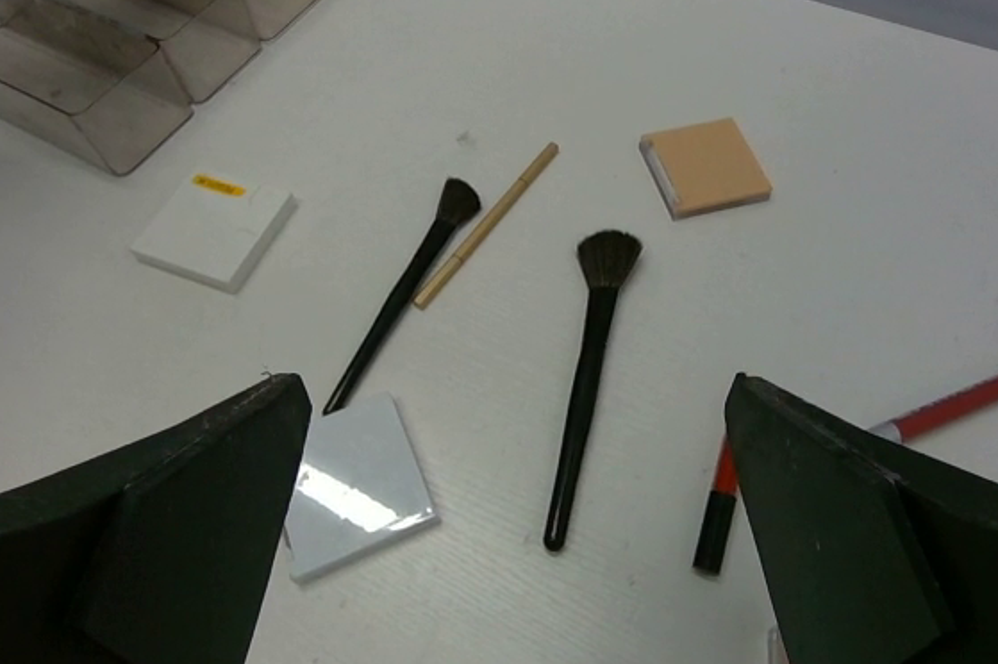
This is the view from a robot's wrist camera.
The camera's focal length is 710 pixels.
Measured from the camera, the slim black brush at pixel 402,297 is 0.415 metres away.
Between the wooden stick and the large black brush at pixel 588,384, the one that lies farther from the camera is the wooden stick.
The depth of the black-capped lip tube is 0.342 metres.
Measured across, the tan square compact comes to 0.070 metres.
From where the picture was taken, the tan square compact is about 0.459 metres away.
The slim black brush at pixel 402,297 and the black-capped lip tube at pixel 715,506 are 0.205 metres apart.
